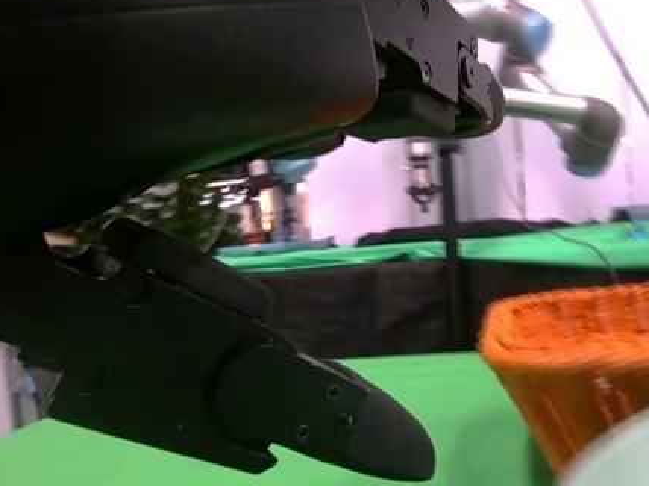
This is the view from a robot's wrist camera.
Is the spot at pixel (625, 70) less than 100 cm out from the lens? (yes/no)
no
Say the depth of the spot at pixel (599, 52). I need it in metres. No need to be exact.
1.89 m
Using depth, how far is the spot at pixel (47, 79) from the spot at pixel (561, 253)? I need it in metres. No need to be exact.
0.89 m
